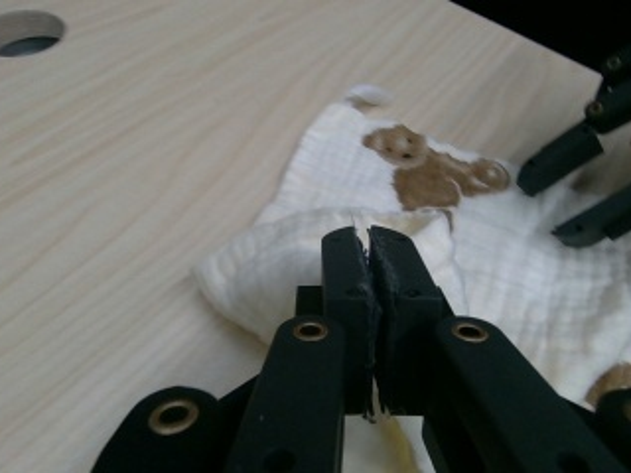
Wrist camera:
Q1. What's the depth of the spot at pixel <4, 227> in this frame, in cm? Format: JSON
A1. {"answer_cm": 18.9}

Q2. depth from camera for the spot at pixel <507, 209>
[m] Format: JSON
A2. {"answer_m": 0.220}

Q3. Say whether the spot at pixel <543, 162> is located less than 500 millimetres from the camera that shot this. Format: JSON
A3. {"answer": true}

